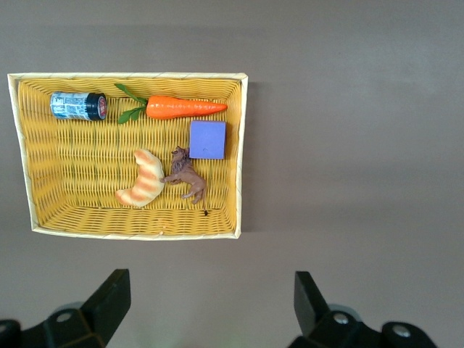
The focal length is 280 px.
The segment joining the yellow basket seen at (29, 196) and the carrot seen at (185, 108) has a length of 32.5 centimetres.
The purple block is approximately 6.2 centimetres in width.
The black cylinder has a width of 4.6 centimetres.
